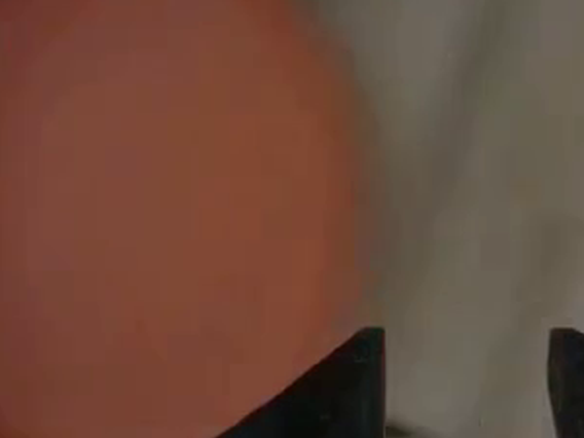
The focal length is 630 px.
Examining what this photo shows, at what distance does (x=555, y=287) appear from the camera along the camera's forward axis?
300mm

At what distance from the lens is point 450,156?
32.9cm

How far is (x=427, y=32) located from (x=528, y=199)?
0.10m

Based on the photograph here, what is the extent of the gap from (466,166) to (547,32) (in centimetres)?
7.9

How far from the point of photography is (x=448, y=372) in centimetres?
32.9

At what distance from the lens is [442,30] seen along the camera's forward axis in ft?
1.09

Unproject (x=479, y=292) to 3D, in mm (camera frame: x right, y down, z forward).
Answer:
(99, 39, 321)

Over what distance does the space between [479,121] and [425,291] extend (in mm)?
95

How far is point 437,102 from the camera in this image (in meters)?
0.33

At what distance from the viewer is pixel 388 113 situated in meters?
0.35

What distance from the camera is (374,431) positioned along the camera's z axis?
3.66 inches

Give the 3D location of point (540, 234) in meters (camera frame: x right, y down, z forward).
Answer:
(0.126, 0.007, 0.304)

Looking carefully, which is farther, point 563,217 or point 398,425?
point 398,425

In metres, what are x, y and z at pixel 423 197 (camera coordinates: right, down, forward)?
(0.071, -0.012, 0.337)

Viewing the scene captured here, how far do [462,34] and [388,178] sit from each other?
0.281 feet

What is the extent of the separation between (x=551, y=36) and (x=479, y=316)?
0.486 ft

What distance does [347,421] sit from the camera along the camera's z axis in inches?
2.82

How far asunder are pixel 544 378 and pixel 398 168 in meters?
0.14

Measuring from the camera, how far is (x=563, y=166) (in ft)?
0.98
